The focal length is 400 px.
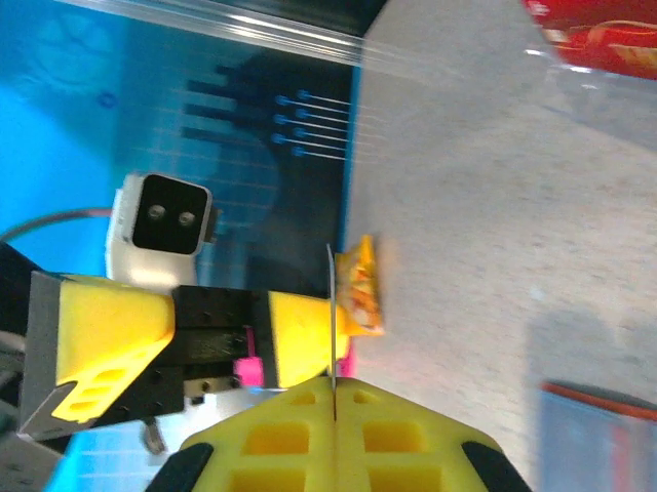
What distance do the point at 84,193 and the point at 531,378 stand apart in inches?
27.72

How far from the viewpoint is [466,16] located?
0.386 m

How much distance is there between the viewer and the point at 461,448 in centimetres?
6.1

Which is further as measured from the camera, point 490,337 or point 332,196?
point 332,196

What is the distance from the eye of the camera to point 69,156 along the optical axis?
0.664 metres

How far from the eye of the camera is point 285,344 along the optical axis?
0.744ft

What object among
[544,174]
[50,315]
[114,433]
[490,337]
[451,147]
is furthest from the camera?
[114,433]

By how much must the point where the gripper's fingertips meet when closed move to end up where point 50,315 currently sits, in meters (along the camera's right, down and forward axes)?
(-0.096, -0.013, 0.042)

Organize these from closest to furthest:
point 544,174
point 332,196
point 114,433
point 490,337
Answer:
point 544,174
point 490,337
point 114,433
point 332,196

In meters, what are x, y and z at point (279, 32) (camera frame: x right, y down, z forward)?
(-0.092, -0.400, 0.731)

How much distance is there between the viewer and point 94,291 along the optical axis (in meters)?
0.133

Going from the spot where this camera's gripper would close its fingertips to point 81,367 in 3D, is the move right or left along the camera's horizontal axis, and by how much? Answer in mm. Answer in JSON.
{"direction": "left", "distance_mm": 80}

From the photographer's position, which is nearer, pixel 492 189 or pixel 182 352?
pixel 182 352

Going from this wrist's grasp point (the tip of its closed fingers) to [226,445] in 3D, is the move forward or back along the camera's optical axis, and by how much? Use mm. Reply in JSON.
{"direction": "back", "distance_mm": 30}

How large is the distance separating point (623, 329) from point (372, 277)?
34.4cm

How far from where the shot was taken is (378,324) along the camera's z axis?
1.666 ft

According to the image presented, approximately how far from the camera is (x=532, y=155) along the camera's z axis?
0.280m

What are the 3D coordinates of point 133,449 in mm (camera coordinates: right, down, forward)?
(-319, 325, 647)

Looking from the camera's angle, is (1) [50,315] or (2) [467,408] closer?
(1) [50,315]

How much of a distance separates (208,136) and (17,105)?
0.984ft

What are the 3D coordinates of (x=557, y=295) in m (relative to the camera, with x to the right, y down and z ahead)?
(0.141, 0.028, 0.247)

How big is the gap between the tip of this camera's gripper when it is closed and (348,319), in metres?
0.480

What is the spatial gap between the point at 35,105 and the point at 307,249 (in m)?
0.513

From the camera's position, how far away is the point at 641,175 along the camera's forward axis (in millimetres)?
203

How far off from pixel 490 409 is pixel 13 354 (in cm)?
31.2

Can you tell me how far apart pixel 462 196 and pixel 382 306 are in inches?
8.01

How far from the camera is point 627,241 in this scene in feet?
0.679
